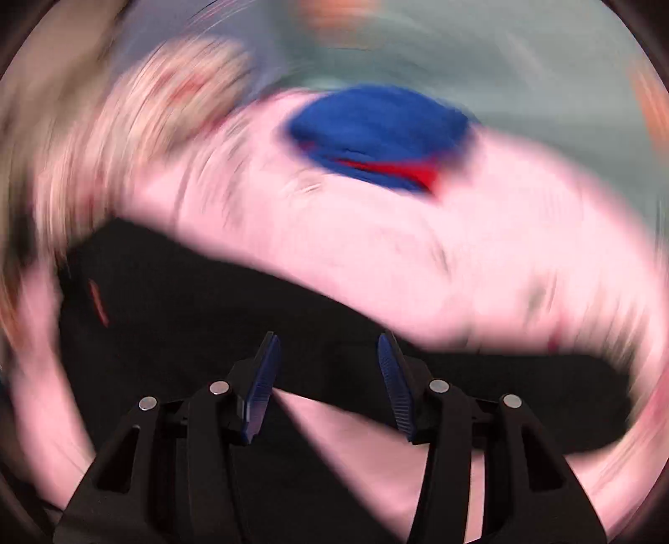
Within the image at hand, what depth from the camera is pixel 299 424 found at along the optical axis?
0.153 metres

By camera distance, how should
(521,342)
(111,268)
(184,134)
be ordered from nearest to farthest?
(521,342), (111,268), (184,134)

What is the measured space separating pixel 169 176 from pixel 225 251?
29.3cm

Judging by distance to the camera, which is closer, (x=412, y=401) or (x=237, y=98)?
(x=412, y=401)

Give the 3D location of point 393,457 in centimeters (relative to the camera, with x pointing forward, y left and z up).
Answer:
(13.6, -4.1, -12.3)

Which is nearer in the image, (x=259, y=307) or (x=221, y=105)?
(x=259, y=307)

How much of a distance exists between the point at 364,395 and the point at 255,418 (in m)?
0.105

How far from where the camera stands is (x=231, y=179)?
0.329m

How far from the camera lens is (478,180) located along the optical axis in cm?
24.0

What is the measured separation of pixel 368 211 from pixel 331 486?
0.239 meters

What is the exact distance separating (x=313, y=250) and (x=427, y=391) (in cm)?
18.5

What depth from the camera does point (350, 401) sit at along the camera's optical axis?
15.9 centimetres

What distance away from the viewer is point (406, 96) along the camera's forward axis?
261 mm

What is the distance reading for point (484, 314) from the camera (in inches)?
7.09

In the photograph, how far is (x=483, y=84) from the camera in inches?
9.64

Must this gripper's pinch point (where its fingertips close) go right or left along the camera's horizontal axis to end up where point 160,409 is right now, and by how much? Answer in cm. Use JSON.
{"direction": "left", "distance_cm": 5.6}

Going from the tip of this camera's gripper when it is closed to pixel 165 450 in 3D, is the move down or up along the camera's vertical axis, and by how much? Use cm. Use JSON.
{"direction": "down", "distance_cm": 1.8}

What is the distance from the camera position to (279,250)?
9.86 inches

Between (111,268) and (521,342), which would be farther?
(111,268)

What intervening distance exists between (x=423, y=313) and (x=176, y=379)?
0.698 feet

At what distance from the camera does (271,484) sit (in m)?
0.130

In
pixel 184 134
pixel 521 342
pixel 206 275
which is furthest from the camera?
pixel 184 134

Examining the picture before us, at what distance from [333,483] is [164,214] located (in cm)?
41.1

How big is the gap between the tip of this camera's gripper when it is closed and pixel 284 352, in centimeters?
6.4

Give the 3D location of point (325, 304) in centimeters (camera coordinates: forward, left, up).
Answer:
(19.5, 0.5, -2.4)

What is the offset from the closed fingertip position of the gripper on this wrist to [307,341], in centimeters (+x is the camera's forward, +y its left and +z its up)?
(4.8, 1.8, -1.2)

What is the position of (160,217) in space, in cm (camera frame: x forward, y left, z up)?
(33.3, 26.8, 8.7)
